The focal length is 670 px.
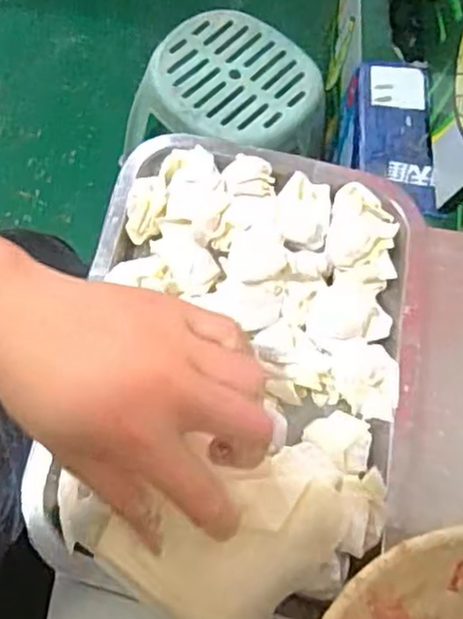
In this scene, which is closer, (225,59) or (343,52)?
(225,59)

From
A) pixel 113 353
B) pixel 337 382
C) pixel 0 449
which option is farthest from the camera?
pixel 0 449

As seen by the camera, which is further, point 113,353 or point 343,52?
point 343,52

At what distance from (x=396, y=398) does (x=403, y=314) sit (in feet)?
0.15

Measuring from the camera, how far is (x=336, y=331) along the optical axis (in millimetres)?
389

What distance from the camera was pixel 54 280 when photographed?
29.9cm

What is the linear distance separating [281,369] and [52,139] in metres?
1.08

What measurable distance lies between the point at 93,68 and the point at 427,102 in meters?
0.72

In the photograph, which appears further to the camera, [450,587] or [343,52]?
[343,52]

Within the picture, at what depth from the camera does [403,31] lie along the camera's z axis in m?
1.21

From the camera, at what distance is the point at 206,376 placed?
0.970 feet

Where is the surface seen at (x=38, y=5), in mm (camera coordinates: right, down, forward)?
(-456, -720, 1455)

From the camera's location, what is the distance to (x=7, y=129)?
1.29m

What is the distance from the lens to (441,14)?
1.09 m

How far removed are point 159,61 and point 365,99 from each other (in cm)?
34.1

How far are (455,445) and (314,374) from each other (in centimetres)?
8.9

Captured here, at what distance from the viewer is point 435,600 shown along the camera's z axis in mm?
352

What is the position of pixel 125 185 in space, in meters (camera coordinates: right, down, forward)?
(-0.065, -0.076, 0.400)

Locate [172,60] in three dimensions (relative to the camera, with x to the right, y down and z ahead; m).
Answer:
(-0.094, -0.405, 1.039)

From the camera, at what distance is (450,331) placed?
16.84 inches

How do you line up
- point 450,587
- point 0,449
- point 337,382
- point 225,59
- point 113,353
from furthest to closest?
1. point 225,59
2. point 0,449
3. point 337,382
4. point 450,587
5. point 113,353

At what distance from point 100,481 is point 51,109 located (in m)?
1.22

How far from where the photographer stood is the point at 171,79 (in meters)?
1.04
